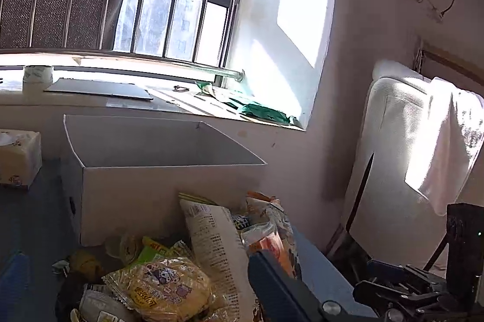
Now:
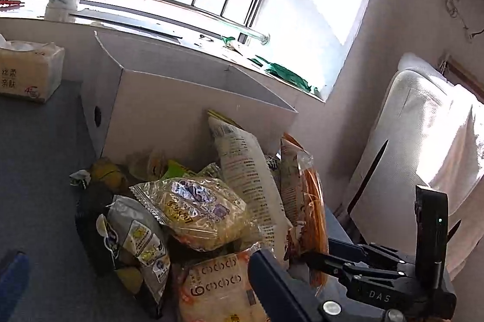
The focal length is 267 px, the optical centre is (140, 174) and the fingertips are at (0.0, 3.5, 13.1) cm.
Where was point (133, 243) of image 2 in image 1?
out of view
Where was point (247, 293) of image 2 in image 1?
out of view
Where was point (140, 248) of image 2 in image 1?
out of view
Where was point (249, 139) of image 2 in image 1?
[218, 213]
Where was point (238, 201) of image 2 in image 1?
[201, 278]
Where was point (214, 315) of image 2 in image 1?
out of view
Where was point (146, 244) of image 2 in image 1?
out of view
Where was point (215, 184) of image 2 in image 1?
[181, 263]
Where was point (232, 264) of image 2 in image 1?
out of view
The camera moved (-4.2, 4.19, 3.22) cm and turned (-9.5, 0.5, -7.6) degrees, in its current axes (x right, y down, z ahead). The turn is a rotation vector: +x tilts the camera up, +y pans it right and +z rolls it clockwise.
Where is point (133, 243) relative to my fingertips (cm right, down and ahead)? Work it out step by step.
Same point in image 1: out of view, so can't triangulate
Depth ~ 17.5 cm
Right of the camera = (x - centre x) * depth / focal length = (133 - 140) * 17.5 / 267 = -0.5 cm
Down from the camera = (y - centre y) * depth / focal length = (243 - 174) * 17.5 / 267 = 4.5 cm
Offset = (right, down, depth) - fingertips = (-0.5, 4.5, 17.5) - (0.0, 3.5, 13.1) = (-0.5, 1.0, 4.4) cm
Between the fingers? no
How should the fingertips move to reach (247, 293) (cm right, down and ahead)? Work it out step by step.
Same point in image 1: out of view, so can't triangulate
Depth ~ 17.3 cm
Right of the camera ~ 8.0 cm
Down from the camera ~ 8.9 cm
Offset = (right, down, depth) - fingertips = (8.0, 8.9, 17.3) - (0.0, 3.5, 13.1) = (8.0, 5.4, 4.2) cm
Between the fingers? no
